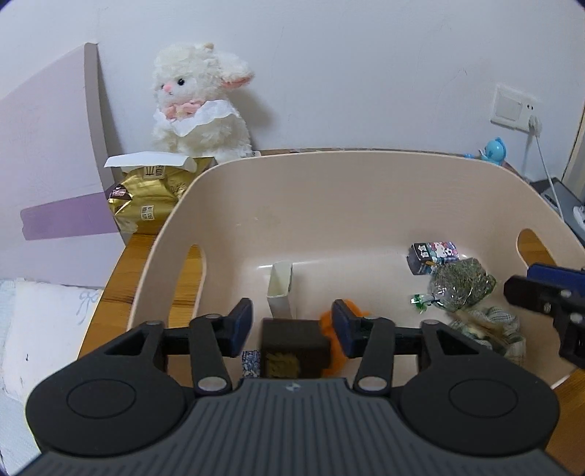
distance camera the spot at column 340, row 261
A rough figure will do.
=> 28 cm
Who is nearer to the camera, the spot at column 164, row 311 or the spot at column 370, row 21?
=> The spot at column 164, row 311
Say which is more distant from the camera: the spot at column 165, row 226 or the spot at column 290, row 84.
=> The spot at column 290, row 84
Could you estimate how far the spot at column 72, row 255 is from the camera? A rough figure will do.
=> 49 cm
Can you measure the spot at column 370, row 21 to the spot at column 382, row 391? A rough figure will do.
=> 49 cm
